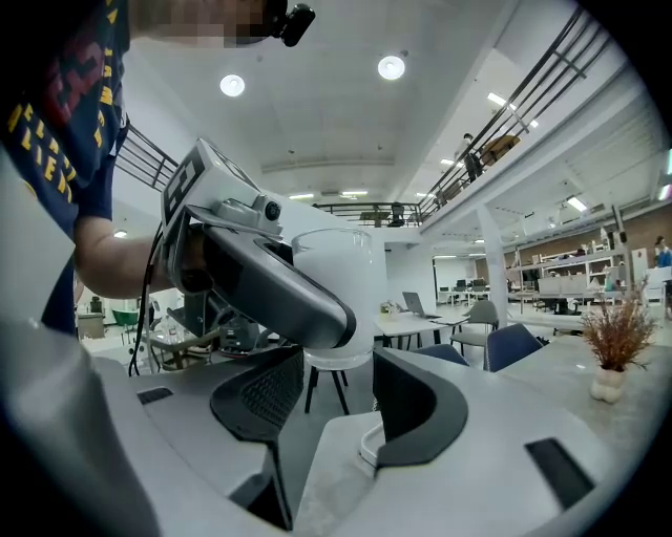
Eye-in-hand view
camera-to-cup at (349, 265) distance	0.10m.
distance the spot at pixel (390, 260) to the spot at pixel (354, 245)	5.59m.
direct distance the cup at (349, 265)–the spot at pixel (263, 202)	0.11m.
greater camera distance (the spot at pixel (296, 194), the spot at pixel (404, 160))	The spot at pixel (296, 194).
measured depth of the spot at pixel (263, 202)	0.14m.
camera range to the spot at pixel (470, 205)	2.41m.
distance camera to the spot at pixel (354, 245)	0.09m.
